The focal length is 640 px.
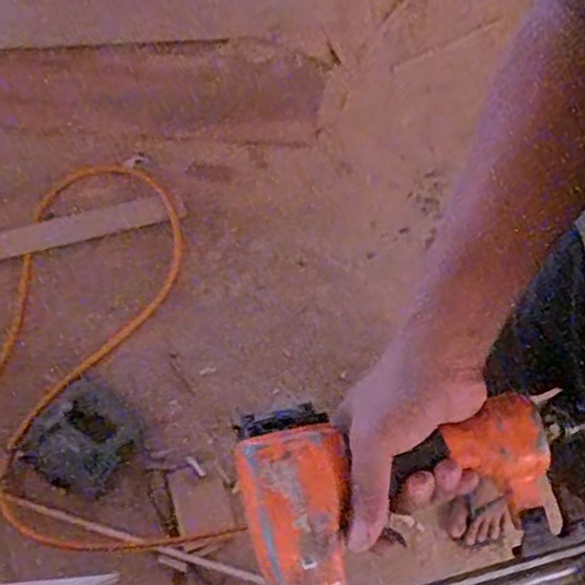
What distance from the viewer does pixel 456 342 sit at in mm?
400

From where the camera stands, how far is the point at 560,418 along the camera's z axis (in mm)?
423

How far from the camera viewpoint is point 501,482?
1.311 feet

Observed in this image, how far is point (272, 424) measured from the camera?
38.1 centimetres

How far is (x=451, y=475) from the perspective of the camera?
39.1 centimetres

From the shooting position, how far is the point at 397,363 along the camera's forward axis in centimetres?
39.2

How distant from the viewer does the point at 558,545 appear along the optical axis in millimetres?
405
